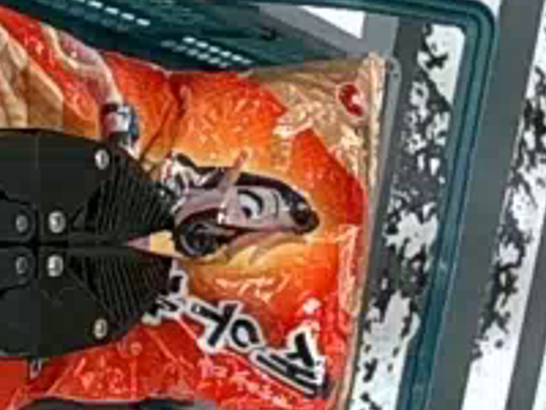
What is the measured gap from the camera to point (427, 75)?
6.023 ft

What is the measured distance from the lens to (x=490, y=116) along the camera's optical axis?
2106mm

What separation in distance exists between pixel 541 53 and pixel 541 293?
1.101 m

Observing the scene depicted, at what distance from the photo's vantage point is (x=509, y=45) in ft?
6.978

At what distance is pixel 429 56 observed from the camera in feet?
6.000

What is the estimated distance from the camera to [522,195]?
2370mm

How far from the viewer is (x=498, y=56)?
2.089 metres

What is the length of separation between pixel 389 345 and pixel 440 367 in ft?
1.219

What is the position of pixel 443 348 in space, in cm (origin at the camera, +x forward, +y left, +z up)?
(211.7, -63.6, -53.5)

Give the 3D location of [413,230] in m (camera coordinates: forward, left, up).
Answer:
(1.886, -0.460, -0.084)

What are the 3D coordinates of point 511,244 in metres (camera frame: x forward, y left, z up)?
(2.355, -0.996, -0.163)

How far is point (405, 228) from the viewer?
1856mm

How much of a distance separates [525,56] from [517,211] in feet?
2.040

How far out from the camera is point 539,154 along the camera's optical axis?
2.419 m

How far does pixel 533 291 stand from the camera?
8.432 feet
